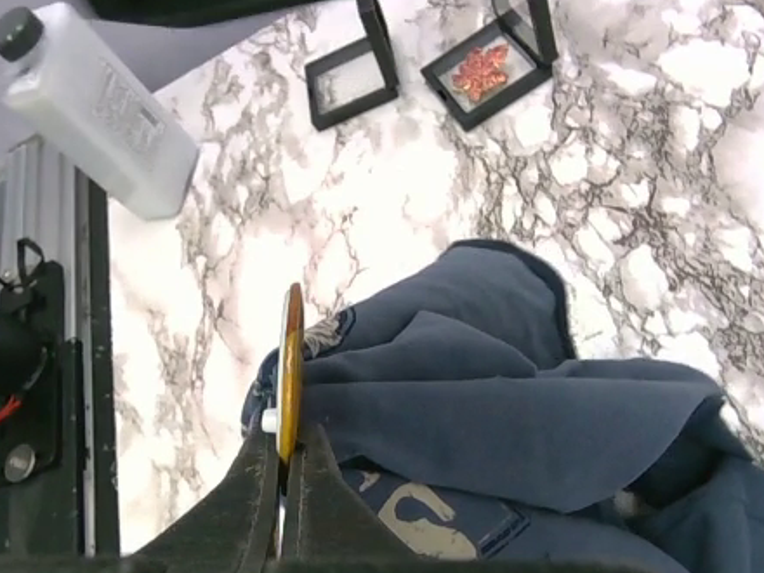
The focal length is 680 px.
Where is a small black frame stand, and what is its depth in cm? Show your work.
Location: (506, 59)
Opposite edges: (428, 85), (547, 10)
Span in the image = sqrt((547 - 428)^2 + (85 - 10)^2) = 141 px
True span: about 9.7 cm
Depth = focal length * true span / span in the image = 680 * 9.7 / 141 = 46.8 cm
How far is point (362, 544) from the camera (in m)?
0.08
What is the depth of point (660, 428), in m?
0.21
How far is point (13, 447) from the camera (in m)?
0.53
